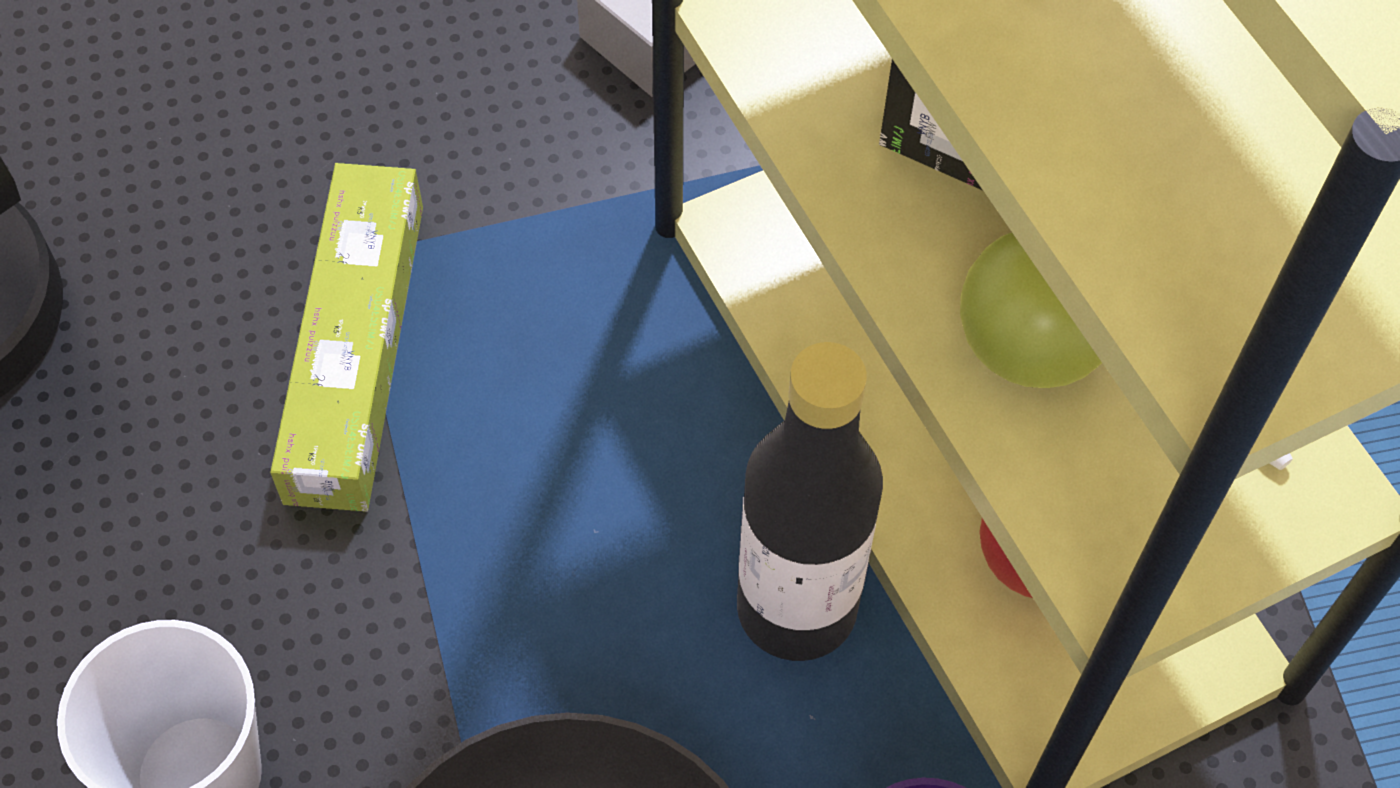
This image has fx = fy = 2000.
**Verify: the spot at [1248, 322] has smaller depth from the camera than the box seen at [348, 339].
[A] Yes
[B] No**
A

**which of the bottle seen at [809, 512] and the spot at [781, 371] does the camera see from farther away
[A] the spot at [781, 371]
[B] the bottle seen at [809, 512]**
A

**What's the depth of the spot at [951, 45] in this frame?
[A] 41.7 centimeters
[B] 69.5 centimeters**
B

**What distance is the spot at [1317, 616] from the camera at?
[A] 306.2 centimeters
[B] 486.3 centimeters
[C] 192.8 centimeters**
C

